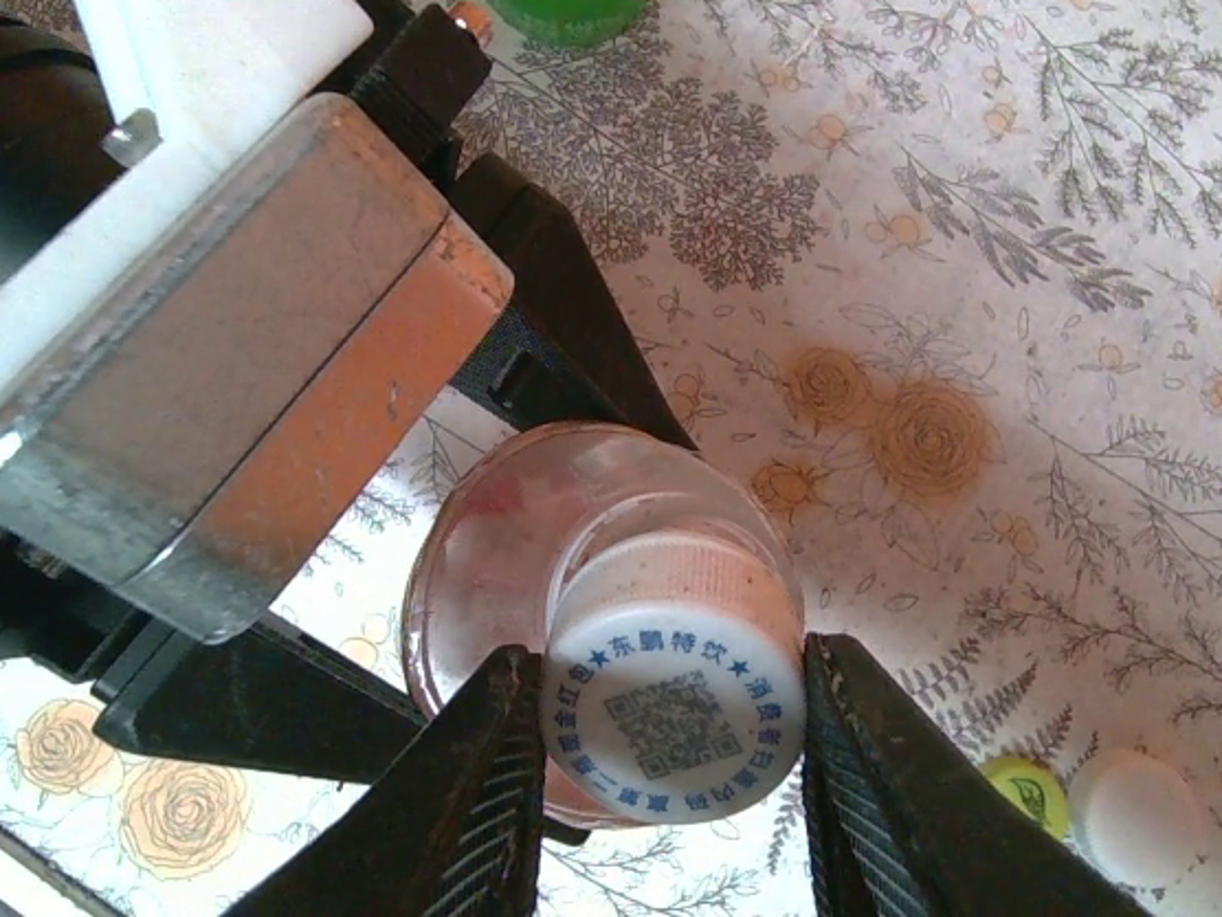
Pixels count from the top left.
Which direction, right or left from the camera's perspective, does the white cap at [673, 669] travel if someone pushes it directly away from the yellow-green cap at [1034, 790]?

left

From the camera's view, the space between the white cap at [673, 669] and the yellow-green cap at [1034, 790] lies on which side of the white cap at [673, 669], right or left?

right

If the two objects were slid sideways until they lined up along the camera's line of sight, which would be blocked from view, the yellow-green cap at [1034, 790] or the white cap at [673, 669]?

the yellow-green cap

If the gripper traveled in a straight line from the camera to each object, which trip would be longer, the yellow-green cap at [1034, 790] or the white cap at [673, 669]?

the yellow-green cap

